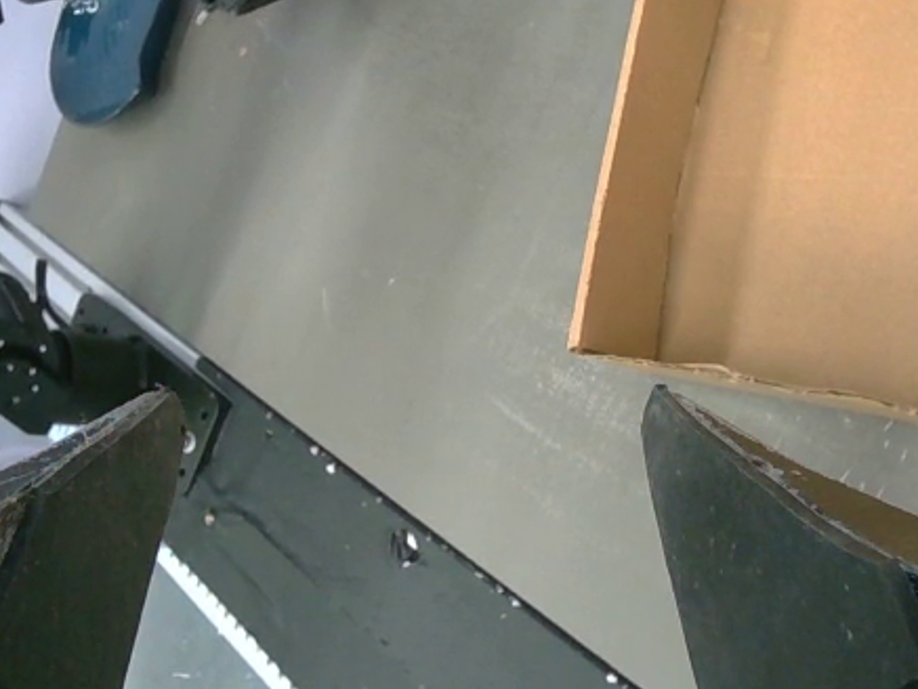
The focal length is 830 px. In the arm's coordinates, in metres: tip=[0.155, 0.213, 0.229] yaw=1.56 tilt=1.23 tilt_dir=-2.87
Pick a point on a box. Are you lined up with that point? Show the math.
Box: at (849, 215)
Going straight down, the gripper lands at: (763, 465)
Gap right in the picture ~ 0.042 m
Gap up in the picture ~ 0.093 m
Picture right, in the arm's axes = (cos(yaw), sin(yaw)) = (cos(1.56), sin(1.56)) = (0.011, 1.000)
Picture up, in the arm's axes = (-sin(yaw), cos(yaw)) = (-1.000, 0.011)
Move = gap right * picture right + gap up * picture up = 0.042 * (0.011, 1.000) + 0.093 * (-1.000, 0.011) = (-0.093, 0.043) m
Goal = tip + move = (0.155, 0.213) + (-0.093, 0.043) = (0.062, 0.256) m
Length of the move = sqrt((-0.093)**2 + 0.043**2) = 0.102 m
Lined up (within 0.02 m)? 0.102 >= 0.02, so no
